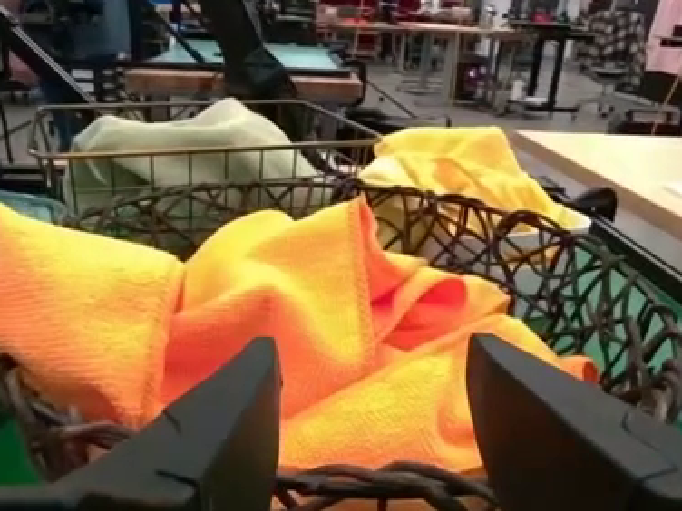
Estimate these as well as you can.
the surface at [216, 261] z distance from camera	234 mm
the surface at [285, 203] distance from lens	464 mm
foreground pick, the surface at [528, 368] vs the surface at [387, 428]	The surface at [528, 368]
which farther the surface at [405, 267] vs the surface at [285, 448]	The surface at [405, 267]
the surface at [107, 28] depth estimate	2375 mm
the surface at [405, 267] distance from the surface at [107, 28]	2516 mm
